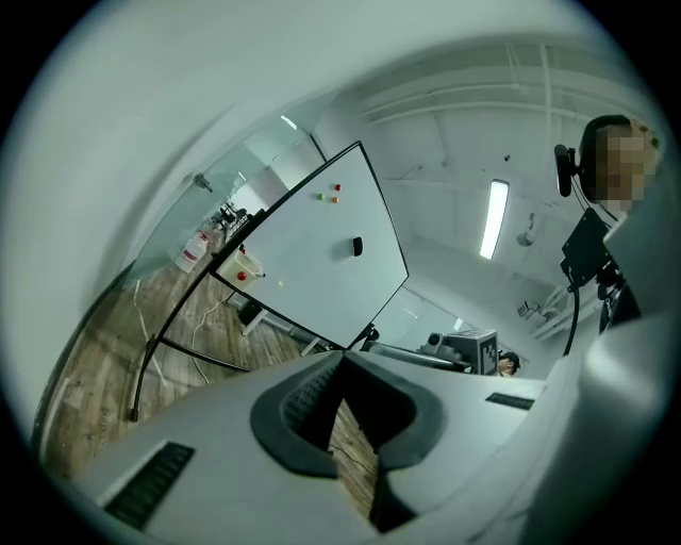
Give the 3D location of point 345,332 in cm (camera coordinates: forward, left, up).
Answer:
(118.8, -4.3, -47.7)

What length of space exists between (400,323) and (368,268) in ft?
8.621

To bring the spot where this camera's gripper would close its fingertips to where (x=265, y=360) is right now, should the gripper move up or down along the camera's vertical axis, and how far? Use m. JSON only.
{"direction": "down", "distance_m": 0.999}

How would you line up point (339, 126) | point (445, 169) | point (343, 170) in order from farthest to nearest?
point (445, 169) > point (339, 126) > point (343, 170)

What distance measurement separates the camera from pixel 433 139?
175.3 cm

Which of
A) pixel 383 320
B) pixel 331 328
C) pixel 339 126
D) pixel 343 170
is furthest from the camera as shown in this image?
pixel 383 320

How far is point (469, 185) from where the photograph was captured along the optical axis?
1863mm

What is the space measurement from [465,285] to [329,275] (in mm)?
3311

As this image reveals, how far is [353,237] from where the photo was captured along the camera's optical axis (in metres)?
0.871

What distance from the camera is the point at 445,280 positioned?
10.154 feet

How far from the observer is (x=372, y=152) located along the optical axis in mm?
2217

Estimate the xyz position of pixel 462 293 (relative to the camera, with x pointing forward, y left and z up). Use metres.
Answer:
(2.812, -2.522, -0.460)

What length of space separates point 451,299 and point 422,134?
9.996 feet

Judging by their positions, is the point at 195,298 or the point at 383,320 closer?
the point at 195,298

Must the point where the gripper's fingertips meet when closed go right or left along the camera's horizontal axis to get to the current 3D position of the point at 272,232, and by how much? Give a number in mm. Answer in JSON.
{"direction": "left", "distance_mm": 279}

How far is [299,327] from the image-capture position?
2.949ft

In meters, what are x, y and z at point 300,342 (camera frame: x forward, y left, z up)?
(2.903, 0.755, -1.382)

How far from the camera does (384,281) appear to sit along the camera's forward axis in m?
1.220

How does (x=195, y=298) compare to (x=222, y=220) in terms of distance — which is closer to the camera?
(x=195, y=298)

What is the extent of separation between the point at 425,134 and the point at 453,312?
3.208 m

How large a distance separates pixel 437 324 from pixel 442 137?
327.1cm

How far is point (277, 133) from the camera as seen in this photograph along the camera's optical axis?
1072 millimetres

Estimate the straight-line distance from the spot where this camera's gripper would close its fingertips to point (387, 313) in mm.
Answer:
3485

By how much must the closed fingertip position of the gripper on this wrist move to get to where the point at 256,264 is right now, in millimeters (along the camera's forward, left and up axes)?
(514, 352, 80)

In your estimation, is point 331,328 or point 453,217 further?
point 453,217

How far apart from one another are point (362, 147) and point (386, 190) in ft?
7.908

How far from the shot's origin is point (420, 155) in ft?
7.014
